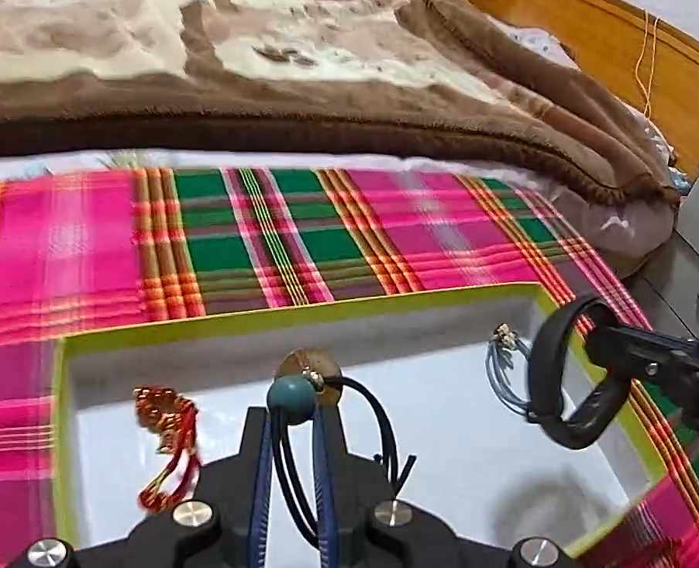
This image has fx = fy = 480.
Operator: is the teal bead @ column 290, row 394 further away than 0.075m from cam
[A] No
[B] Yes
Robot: B
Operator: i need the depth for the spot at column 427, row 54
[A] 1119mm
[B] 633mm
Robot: A
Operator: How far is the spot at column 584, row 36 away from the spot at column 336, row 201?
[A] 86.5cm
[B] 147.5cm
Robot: B
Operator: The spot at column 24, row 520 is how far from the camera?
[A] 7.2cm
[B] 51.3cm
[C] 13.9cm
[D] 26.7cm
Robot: C
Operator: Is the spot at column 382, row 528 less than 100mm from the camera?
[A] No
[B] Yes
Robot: B
